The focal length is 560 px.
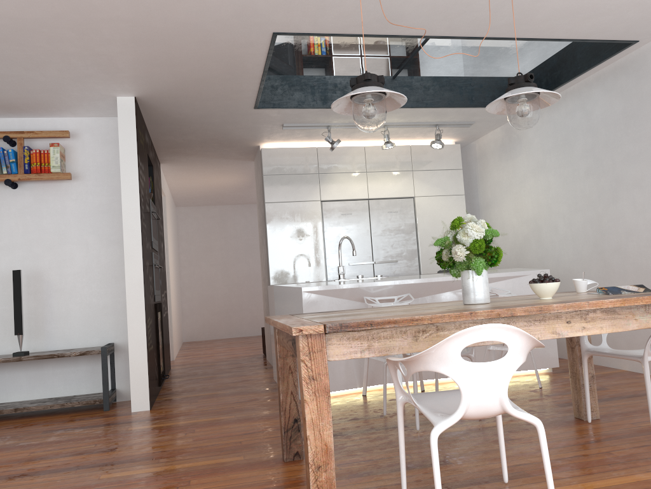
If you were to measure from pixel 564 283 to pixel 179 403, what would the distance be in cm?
368

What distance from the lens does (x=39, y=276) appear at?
15.8 feet

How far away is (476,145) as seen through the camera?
6.93 m

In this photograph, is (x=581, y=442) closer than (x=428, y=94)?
Yes

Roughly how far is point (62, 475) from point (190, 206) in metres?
8.02

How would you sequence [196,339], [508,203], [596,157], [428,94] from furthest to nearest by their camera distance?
[196,339], [508,203], [428,94], [596,157]

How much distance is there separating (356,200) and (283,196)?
85 cm

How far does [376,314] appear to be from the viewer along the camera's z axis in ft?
8.31

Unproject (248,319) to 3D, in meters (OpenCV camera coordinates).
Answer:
(-1.45, 1.42, 10.65)

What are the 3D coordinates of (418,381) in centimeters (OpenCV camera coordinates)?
(76, 112, 462)

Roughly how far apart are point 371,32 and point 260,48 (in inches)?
29.8

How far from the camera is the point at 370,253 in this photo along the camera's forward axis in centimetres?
647

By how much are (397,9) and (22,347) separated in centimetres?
399

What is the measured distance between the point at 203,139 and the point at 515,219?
3.49 meters

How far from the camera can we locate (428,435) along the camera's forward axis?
3.15m

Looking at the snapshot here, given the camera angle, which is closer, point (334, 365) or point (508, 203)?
point (334, 365)

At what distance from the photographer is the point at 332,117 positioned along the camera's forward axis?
555cm

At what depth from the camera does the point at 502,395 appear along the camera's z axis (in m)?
1.97

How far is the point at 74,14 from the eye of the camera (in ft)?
10.5

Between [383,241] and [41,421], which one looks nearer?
[41,421]

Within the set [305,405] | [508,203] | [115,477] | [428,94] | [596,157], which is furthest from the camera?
[508,203]

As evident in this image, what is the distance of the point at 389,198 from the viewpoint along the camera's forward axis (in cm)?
664

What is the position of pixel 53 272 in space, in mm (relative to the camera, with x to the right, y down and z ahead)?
(-2339, 243, 4851)
